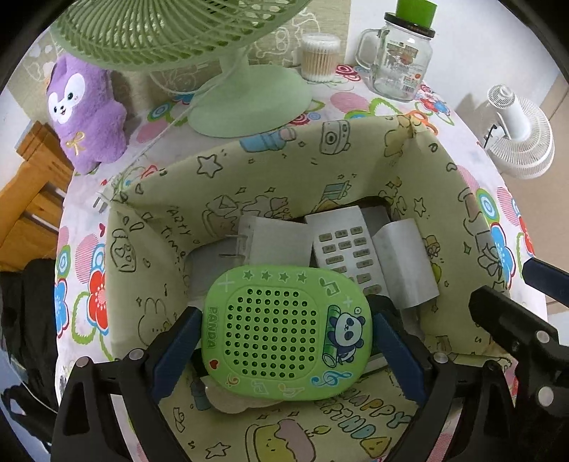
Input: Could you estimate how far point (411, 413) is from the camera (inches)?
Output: 2.5in
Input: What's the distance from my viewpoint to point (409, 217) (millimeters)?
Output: 140mm
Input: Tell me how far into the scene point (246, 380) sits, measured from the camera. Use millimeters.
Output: 96mm
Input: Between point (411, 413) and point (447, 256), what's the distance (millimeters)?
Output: 92mm
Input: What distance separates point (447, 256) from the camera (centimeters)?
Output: 10.8cm
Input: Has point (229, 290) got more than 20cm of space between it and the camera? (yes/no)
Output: no
